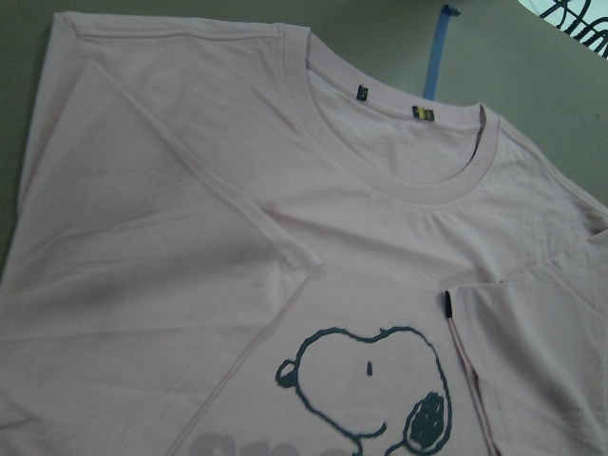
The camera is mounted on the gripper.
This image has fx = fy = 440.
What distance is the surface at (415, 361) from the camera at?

0.289 m

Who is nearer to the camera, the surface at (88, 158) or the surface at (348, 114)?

The surface at (88, 158)

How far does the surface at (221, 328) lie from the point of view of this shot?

0.248 m

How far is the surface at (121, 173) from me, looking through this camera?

0.248 m

